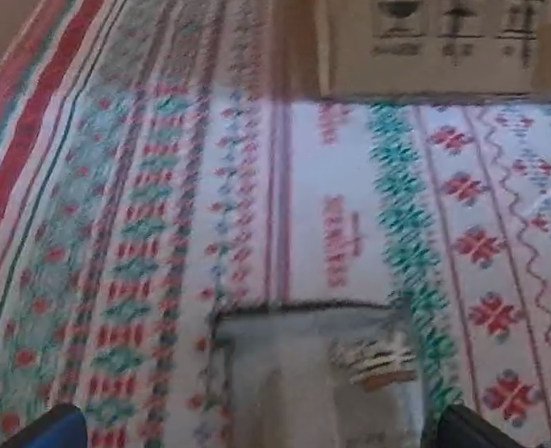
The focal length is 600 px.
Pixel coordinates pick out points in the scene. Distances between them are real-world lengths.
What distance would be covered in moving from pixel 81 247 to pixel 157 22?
0.156m

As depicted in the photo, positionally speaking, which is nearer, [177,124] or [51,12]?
[177,124]

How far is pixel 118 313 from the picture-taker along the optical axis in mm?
187

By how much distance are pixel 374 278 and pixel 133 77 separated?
154 millimetres

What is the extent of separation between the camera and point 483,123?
0.790 feet

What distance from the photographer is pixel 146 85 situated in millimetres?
267

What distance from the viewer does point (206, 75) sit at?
0.894 ft

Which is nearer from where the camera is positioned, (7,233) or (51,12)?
(7,233)

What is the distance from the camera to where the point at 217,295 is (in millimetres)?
189

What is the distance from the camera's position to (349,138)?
0.779 feet

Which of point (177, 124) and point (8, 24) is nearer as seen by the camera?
point (177, 124)

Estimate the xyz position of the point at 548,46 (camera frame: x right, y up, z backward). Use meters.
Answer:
(0.111, 0.074, -0.220)

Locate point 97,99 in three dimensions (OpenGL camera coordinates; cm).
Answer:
(-8.1, 5.8, -26.5)

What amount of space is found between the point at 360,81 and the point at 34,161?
141 mm

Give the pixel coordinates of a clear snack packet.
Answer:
(326,415)

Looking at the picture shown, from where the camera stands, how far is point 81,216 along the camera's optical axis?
218mm

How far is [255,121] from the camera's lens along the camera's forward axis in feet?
0.816

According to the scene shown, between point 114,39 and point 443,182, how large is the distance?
190 mm
